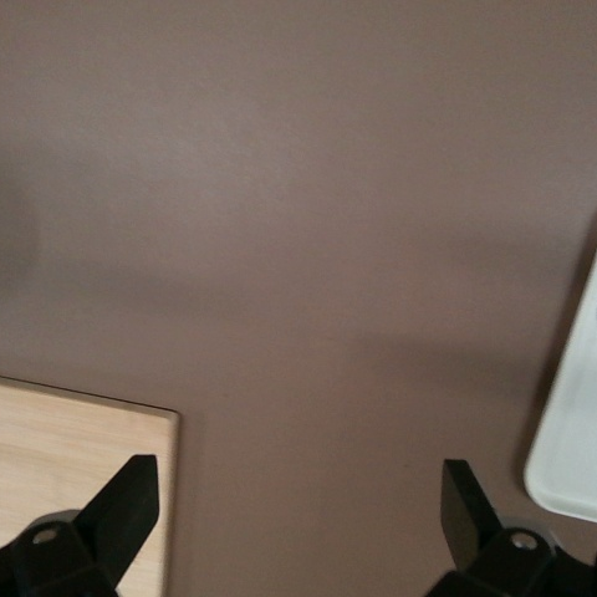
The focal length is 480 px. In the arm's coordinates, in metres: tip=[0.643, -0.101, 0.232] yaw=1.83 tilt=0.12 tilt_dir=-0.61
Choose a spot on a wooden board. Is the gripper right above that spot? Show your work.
Wooden board: at (21, 453)
Where the gripper would land: (345, 332)
Offset right in the image ≈ -0.293 m
Offset up in the image ≈ -0.112 m
Image right, in the arm's axes = (cos(yaw), sin(yaw)) = (cos(1.83), sin(1.83)) = (-0.256, 0.967)
Image up, in the arm's axes = (-sin(yaw), cos(yaw)) = (-0.967, -0.256)
Move = offset right × image right + offset up × image up = -0.293 × (-0.256, 0.967) + (-0.112) × (-0.967, -0.256) = (0.183, -0.255) m
New position = tip + move = (0.643, -0.101) + (0.183, -0.255) = (0.826, -0.356) m
Distance to move = √(0.183² + (-0.255)²) = 0.314 m
Lined up (within 0.02 m)? 0.314 ≥ 0.02, so no
